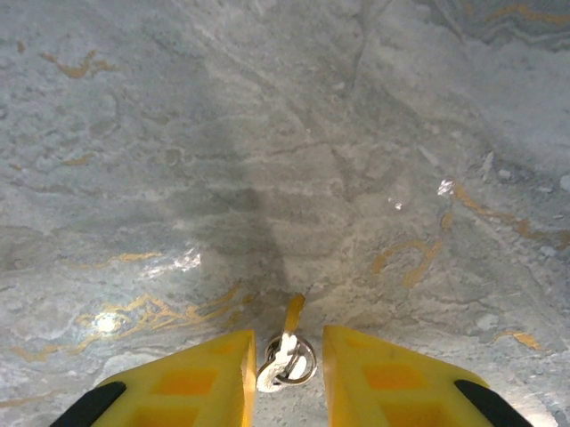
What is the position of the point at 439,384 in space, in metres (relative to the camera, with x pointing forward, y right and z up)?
(0.062, 0.028, -0.031)

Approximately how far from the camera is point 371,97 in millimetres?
75

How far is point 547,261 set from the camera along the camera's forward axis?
88 millimetres

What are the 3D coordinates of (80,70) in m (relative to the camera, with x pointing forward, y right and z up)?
(0.076, -0.045, 0.032)

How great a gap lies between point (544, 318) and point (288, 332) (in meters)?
0.07

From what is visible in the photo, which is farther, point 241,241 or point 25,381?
point 25,381

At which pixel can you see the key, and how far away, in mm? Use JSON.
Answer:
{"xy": [286, 360], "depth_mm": 99}

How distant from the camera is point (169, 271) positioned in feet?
0.31

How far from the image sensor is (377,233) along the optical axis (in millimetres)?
87

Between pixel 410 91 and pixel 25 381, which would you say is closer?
pixel 410 91

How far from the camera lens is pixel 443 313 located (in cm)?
9.5

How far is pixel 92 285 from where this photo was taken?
0.10 meters

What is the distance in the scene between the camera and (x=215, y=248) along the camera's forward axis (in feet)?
0.30

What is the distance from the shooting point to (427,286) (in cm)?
9.2

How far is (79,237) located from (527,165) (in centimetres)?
11.2

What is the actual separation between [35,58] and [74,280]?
0.186ft

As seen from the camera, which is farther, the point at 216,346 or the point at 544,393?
the point at 544,393

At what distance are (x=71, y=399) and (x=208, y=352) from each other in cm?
7.2
